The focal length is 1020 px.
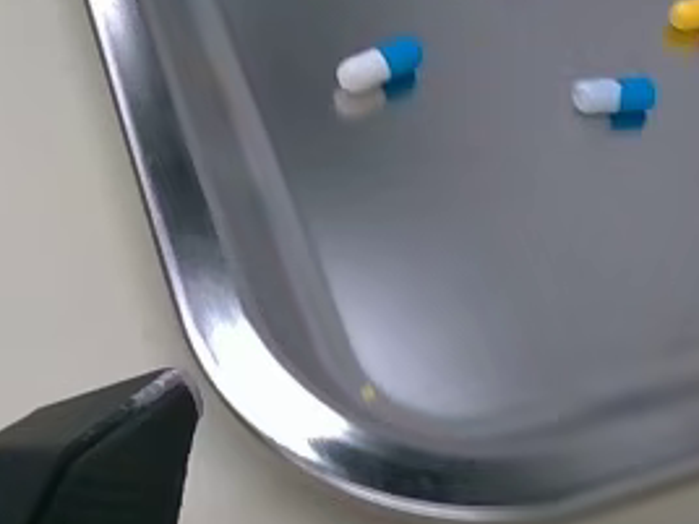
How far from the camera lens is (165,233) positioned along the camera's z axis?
0.551 feet

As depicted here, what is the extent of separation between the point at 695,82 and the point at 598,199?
0.163 ft

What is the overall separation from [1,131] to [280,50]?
59mm

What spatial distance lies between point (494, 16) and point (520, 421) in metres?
0.110

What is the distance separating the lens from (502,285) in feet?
0.643

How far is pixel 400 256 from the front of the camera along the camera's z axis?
0.649 feet

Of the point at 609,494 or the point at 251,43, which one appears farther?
the point at 251,43

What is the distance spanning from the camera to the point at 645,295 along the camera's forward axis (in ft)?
0.648

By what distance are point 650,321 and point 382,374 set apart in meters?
0.055

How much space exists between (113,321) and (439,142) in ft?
0.253

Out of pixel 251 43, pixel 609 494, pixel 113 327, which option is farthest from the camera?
pixel 251 43

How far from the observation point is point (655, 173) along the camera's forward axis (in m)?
0.219

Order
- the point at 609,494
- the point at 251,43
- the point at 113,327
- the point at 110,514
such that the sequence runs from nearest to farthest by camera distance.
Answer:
the point at 110,514, the point at 609,494, the point at 113,327, the point at 251,43

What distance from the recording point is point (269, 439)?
14.5cm

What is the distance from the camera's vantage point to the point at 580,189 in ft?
0.700

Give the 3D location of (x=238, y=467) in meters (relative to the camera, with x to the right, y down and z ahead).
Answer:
(-0.018, 0.034, 0.169)

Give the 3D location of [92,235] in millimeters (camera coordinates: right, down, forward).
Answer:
(-47, -4, 196)

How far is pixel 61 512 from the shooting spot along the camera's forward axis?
7.1cm

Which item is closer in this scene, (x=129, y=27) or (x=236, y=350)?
(x=236, y=350)

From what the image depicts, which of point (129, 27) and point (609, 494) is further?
point (129, 27)

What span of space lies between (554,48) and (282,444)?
13.5 cm

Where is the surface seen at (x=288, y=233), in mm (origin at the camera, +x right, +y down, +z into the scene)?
(-11, -5, 199)

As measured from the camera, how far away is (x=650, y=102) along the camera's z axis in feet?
0.740
